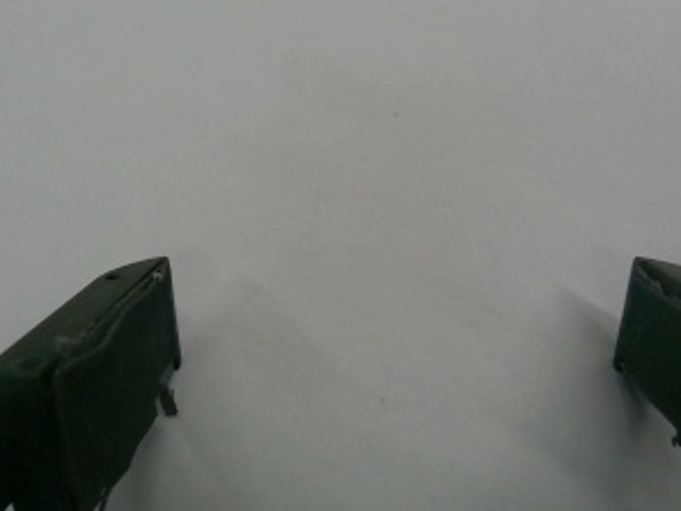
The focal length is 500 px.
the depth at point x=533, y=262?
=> It's about 0.108m away.
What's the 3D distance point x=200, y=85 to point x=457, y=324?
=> Estimated: 0.092m.
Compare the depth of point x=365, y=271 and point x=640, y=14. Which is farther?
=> Point x=640, y=14 is more distant.
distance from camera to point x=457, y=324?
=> Its depth is about 0.102m.
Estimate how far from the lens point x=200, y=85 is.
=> Estimated at 0.135m.
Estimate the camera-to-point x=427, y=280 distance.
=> Its depth is about 0.107m.
